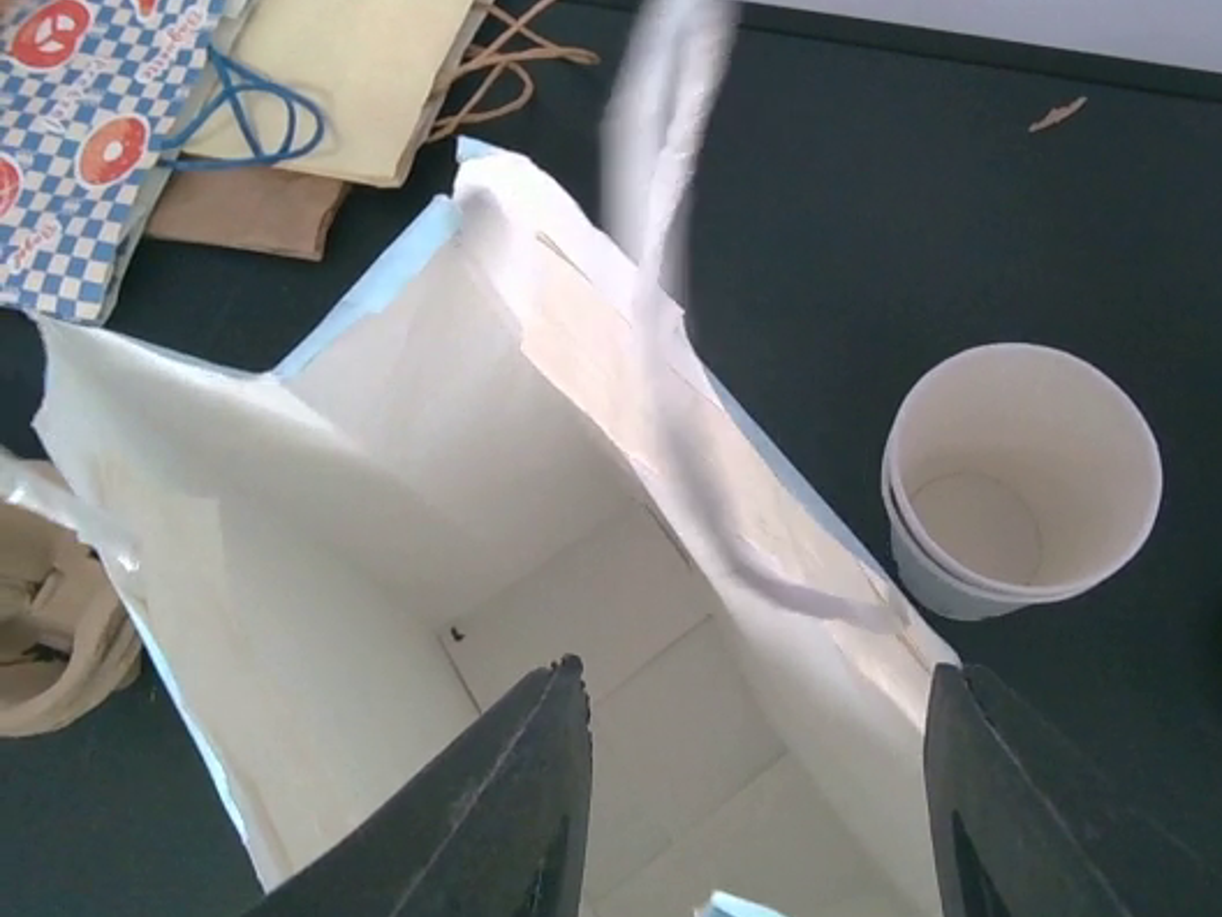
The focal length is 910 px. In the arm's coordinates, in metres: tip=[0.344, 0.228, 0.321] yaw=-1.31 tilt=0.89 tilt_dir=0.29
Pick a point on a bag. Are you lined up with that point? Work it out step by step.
Bag: pixel (538, 538)
Where the gripper would land if lowered straight down: (786, 789)
Offset right in the image ≈ -0.100 m
Offset up in the image ≈ 0.095 m
Image right, in the arm's axes = (cos(yaw), sin(yaw)) = (cos(-1.31), sin(-1.31)) = (0.258, -0.966)
Image up, in the arm's axes = (-sin(yaw), cos(yaw)) = (0.966, 0.258)
Move = offset right × image right + offset up × image up = -0.100 × (0.258, -0.966) + 0.095 × (0.966, 0.258) = (0.066, 0.121) m
Goal = tip + move = (0.344, 0.228) + (0.066, 0.121) = (0.410, 0.349) m
Length of the move = √(0.066² + 0.121²) = 0.138 m
Lined up (within 0.02 m)? 0.138 ≥ 0.02, so no
